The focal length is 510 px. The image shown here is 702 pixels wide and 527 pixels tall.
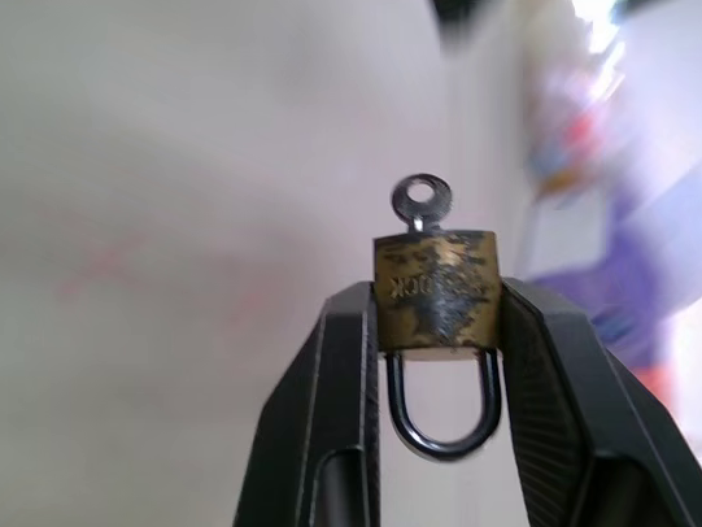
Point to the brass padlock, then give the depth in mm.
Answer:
(435,290), 88 mm

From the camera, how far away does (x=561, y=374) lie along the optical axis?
0.065 meters

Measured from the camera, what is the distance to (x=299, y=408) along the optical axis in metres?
0.065

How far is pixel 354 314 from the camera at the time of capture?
8.1 cm

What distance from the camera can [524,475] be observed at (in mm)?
74

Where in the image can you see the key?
(419, 200)

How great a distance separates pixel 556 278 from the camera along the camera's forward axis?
1.185 feet

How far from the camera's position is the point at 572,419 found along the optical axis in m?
0.061

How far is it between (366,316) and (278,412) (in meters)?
0.023

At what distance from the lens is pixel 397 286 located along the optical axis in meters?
0.091

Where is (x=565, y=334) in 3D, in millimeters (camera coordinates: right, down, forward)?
(30, 10, 71)

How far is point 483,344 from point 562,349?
0.019 metres

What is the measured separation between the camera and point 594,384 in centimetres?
6.3

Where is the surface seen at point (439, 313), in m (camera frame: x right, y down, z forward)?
(0.015, 0.009, 0.087)

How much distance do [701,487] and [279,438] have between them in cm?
4.8
